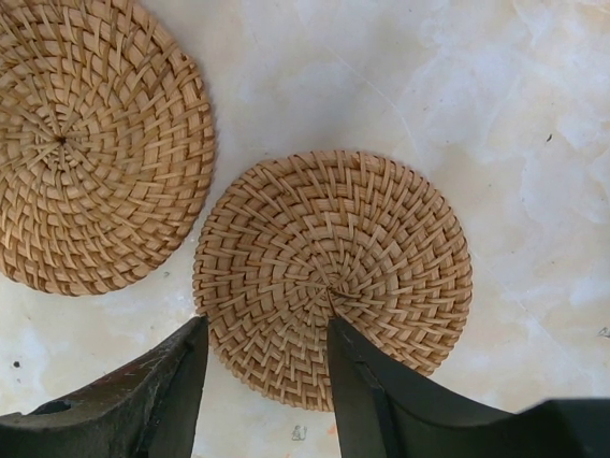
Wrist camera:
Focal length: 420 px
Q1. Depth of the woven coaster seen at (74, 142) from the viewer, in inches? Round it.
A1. about 6 inches

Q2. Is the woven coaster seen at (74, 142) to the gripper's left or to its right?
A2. left

